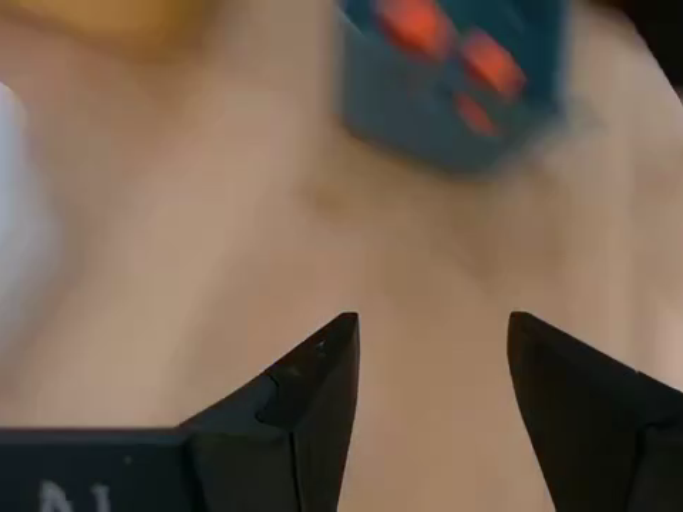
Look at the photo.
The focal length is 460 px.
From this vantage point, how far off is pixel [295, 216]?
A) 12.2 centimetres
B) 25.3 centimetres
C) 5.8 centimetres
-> B
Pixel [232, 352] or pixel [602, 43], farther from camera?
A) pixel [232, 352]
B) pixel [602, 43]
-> B
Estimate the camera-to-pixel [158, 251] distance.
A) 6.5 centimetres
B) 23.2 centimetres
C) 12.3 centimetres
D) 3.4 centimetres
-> B
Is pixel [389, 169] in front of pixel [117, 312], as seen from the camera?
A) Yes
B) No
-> B
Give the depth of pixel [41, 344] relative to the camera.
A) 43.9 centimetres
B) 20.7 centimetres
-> B
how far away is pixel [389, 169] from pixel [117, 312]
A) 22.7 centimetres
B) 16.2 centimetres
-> B
